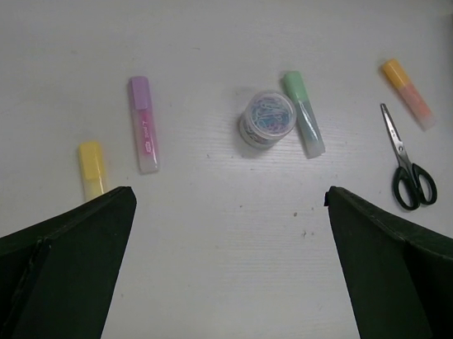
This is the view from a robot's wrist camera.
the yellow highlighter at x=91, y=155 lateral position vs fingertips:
Left by 16.2 cm.
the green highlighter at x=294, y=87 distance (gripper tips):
31.0 cm.
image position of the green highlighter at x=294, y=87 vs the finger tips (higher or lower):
Higher.
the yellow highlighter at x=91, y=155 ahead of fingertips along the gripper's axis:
14.6 cm.
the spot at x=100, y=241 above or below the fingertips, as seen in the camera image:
Below.
